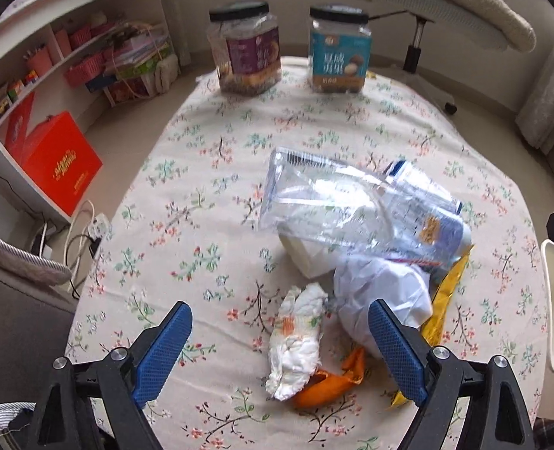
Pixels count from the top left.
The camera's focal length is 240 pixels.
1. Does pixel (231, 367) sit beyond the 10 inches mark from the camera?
no
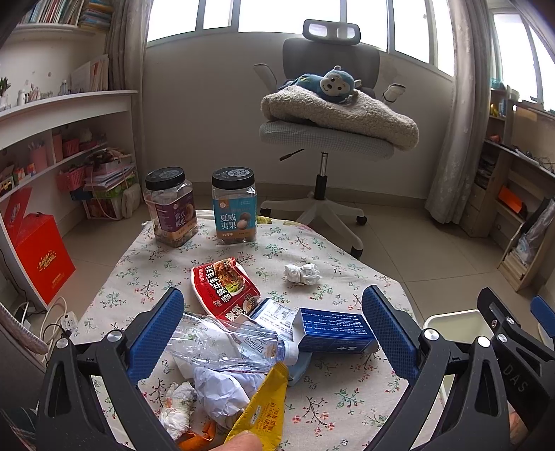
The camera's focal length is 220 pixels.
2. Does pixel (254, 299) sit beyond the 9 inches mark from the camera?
yes
